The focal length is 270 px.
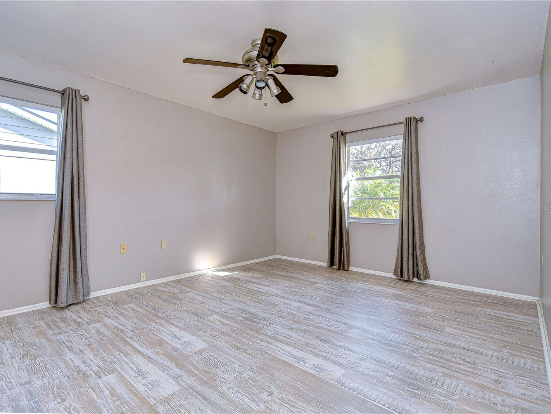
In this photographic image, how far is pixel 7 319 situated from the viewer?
2.45m

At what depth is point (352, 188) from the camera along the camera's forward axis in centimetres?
476

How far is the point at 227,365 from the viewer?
1835 mm

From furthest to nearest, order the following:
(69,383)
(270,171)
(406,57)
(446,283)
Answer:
(270,171) > (446,283) > (406,57) > (69,383)

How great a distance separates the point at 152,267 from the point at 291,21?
330cm

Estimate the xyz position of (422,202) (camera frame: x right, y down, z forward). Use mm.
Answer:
(2081, -57, 4002)

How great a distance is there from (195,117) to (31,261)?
9.09 ft

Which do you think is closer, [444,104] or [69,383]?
[69,383]

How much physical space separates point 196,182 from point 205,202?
350 millimetres

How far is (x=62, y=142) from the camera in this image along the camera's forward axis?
2.84 meters

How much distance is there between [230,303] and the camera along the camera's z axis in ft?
9.85

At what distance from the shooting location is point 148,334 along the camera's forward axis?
7.38 feet

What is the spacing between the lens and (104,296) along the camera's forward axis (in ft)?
10.3

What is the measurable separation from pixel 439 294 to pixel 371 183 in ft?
6.17

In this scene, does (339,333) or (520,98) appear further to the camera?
(520,98)

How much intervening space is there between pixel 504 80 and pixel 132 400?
15.5 feet

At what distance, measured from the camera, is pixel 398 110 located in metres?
4.23

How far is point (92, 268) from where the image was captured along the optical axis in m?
3.12

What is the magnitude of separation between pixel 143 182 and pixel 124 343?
2135mm

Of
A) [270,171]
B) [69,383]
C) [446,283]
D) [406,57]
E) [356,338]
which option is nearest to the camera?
[69,383]

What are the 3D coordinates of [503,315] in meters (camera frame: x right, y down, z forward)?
(2.25, 1.07, 2.81)

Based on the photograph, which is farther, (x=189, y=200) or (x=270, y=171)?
(x=270, y=171)

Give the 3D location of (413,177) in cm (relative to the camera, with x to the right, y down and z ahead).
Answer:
(195, -41, 398)
